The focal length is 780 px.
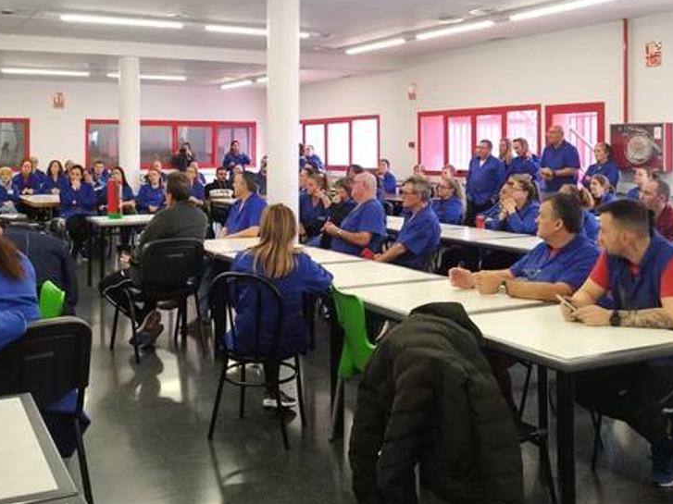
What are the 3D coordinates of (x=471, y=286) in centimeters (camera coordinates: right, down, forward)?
(64, 16, 381)

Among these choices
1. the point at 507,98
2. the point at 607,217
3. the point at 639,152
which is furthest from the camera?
the point at 507,98

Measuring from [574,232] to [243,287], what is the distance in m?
1.57

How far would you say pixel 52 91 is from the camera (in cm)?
1631

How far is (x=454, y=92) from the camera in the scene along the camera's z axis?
13017mm

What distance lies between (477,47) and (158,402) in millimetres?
9633

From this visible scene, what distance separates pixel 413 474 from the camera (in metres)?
2.47

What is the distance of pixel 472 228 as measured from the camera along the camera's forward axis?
23.2 feet

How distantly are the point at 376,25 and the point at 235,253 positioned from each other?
6122 mm

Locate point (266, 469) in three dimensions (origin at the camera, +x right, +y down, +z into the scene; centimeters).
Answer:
(-31, 94, 340)

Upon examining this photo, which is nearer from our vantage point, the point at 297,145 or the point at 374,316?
the point at 374,316

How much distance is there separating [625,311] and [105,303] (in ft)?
16.6

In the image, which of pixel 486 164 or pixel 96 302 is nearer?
pixel 96 302

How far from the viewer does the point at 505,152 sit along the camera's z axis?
10.6 metres

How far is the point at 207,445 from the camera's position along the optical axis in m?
3.66

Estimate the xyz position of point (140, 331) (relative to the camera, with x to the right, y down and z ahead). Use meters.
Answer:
(-1.40, 0.57, 5.51)

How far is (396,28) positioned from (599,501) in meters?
8.60

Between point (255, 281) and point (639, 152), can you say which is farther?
point (639, 152)

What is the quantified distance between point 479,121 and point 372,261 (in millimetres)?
8186

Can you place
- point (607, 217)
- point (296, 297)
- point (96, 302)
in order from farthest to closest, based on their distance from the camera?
point (96, 302) > point (296, 297) > point (607, 217)

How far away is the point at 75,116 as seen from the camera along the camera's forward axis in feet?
54.6

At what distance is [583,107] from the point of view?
35.4 ft

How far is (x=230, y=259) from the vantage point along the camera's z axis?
517cm
